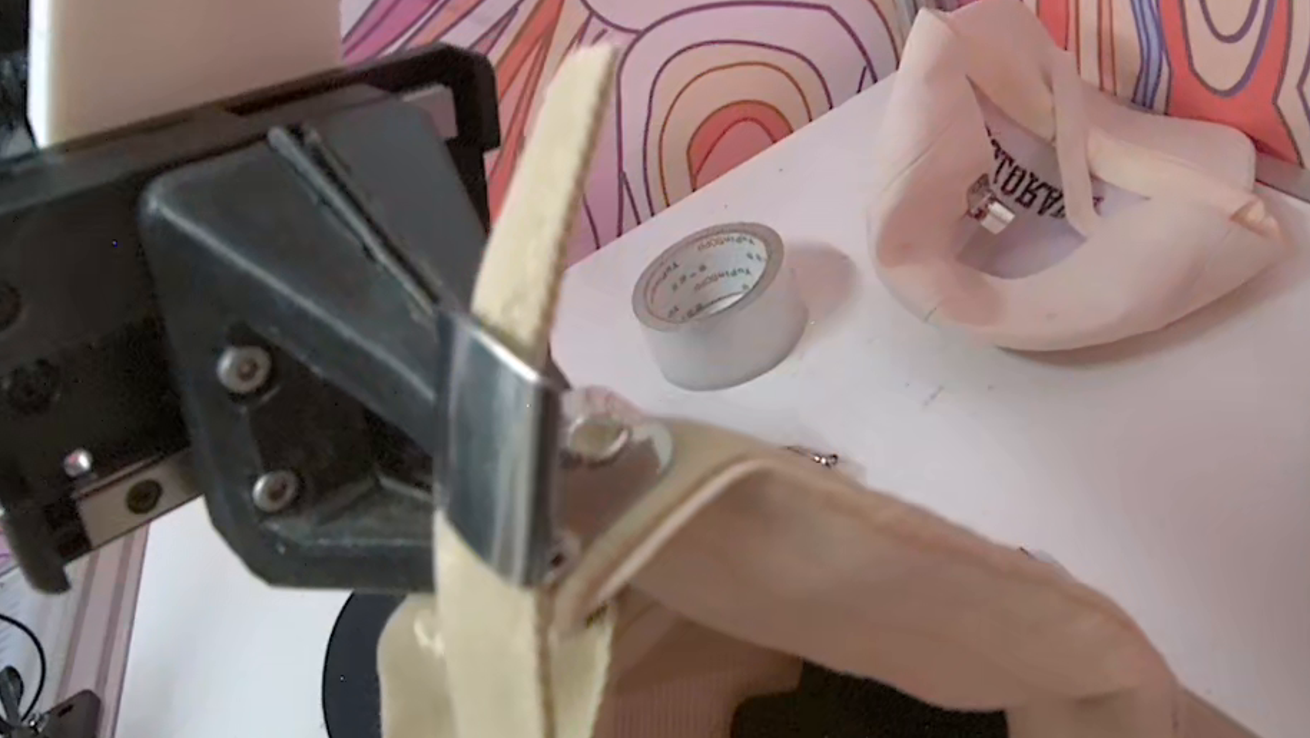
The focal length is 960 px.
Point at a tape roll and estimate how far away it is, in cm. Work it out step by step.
Pixel: (713, 298)
Opposite edges: (644, 332), (794, 282)
Size in the image = √((794 - 644)² + (332 - 282)²) = 158 px
True size ≈ 9.2 cm
Distance = focal length × true size / size in the image = 960 × 9.2 / 158 = 55.9 cm
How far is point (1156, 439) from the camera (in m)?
0.435
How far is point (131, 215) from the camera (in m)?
0.146
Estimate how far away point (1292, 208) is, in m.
0.501
